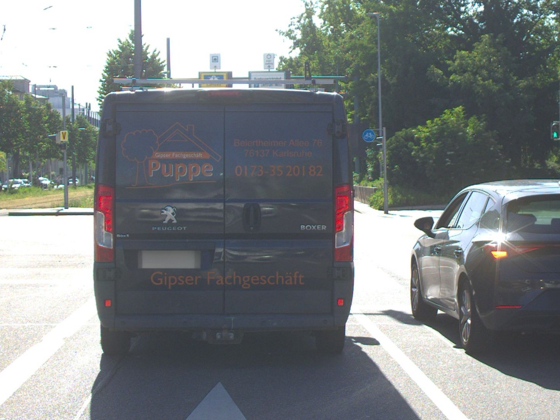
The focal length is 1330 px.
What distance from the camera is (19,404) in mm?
8749

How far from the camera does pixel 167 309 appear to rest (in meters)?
10.2

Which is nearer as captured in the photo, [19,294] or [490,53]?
[19,294]

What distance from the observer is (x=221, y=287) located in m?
10.2

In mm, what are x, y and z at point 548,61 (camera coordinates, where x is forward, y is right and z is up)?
(68796, 13885, 7653)

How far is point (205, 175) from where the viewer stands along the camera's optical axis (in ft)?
33.4

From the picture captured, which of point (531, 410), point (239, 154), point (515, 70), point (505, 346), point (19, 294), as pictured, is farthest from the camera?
point (515, 70)

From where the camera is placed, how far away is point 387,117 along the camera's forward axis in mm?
66215

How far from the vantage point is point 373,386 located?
9.63m

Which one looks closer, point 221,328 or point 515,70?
point 221,328

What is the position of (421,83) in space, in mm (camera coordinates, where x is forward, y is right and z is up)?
(64056, 6808, 6058)

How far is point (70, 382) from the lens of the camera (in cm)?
972

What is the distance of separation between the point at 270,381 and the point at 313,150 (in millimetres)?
1777

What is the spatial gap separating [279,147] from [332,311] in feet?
4.32

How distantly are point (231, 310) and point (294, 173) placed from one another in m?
1.15

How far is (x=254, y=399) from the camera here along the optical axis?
8982mm

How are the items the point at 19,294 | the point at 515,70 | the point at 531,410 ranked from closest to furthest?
1. the point at 531,410
2. the point at 19,294
3. the point at 515,70

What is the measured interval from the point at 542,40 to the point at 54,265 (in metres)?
51.6

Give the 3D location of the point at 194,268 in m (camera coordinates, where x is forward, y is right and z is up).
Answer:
(10.32, -0.66, -0.45)

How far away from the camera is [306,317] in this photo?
33.7 ft

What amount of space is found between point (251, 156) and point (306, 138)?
44 cm

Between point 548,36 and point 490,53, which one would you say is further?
point 548,36

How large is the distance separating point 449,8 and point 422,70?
9.69 metres
